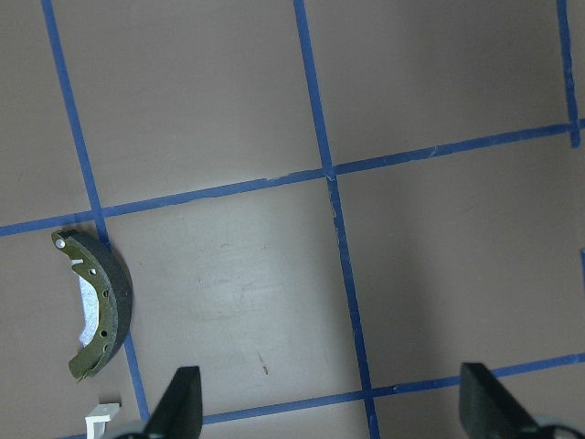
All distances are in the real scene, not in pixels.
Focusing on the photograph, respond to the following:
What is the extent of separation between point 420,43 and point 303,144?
0.479 ft

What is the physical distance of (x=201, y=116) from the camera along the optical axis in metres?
0.419

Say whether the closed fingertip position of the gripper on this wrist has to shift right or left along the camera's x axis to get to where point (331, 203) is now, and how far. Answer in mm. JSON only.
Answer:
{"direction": "right", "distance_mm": 24}

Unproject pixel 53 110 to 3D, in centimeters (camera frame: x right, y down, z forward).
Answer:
(-24.0, -11.1, 42.1)

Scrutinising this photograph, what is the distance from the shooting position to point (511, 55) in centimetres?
40.5

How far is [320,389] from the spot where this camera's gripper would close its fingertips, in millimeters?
316

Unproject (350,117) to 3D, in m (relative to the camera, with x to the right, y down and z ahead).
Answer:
(0.055, -0.102, 0.416)

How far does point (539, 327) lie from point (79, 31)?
550mm

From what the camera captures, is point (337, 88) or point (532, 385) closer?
point (337, 88)

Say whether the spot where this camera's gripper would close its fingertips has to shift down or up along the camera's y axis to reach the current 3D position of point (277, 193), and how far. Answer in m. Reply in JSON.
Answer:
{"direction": "up", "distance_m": 0.085}

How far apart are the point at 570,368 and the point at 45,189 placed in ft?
1.887

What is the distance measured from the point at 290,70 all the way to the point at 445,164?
0.178 metres

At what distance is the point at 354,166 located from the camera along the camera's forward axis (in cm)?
42.2

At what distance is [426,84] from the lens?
41.0cm

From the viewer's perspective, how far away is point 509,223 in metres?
0.426

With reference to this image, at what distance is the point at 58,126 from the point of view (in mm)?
423

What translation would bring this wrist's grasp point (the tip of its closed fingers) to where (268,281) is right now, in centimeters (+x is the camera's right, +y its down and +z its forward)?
(-4.0, 0.5, 27.8)

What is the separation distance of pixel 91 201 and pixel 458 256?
0.377 m

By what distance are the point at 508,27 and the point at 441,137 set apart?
11.9 cm

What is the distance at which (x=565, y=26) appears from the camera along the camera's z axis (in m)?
0.401

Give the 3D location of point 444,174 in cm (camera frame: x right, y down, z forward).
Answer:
(14.9, -4.7, 42.1)

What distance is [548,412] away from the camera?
0.449 m

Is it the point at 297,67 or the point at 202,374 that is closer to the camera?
the point at 297,67

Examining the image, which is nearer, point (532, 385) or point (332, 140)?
point (332, 140)

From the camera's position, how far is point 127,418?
1.510 feet
